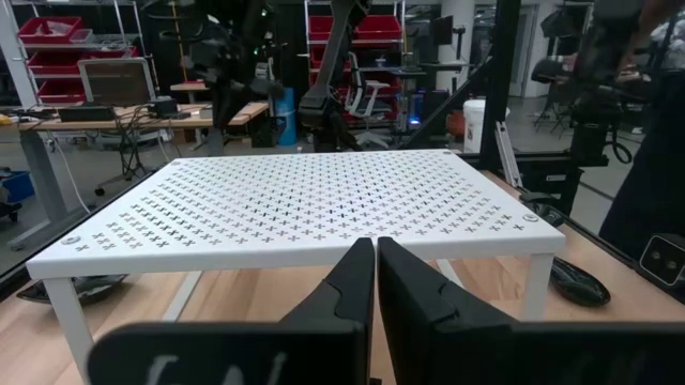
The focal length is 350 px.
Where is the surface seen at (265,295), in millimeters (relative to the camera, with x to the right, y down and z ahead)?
(-88, 110, 382)

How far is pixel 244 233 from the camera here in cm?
22.1

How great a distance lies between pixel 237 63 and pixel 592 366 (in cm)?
57.8

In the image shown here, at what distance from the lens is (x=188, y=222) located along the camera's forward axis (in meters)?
0.237

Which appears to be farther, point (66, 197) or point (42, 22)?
point (42, 22)

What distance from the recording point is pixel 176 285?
39.9 cm

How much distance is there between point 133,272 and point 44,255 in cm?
5.2

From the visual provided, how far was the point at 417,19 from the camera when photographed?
452.3 centimetres

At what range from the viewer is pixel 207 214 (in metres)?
0.250

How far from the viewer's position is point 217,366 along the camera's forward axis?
3.5 cm

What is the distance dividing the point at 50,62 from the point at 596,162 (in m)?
4.900

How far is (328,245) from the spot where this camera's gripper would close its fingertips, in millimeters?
98

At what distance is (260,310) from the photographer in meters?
0.359

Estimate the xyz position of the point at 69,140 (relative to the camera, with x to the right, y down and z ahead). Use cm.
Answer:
(-296.7, -59.4, 368.2)

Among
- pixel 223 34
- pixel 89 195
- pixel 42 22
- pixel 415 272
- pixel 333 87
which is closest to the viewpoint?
pixel 415 272

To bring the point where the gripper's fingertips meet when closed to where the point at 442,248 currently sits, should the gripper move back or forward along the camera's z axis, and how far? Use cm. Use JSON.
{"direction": "forward", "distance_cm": 9.8}

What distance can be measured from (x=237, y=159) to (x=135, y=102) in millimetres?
2975

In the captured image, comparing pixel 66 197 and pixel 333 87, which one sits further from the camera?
pixel 66 197

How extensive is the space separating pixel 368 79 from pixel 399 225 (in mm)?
4587

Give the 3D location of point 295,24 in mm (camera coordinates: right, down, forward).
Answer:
(-670, -2333, 4680)

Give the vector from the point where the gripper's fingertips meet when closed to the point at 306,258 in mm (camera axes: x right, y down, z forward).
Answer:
(-33, 18, 94)

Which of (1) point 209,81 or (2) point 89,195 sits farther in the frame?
(2) point 89,195

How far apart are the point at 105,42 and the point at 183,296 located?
4.700 metres

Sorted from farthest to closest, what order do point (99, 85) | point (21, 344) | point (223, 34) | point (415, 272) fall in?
1. point (99, 85)
2. point (223, 34)
3. point (21, 344)
4. point (415, 272)

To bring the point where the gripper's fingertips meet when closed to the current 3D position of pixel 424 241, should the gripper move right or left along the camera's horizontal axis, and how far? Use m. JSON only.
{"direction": "right", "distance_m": 0.037}

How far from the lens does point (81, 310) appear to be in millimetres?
214

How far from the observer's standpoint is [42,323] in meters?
0.345
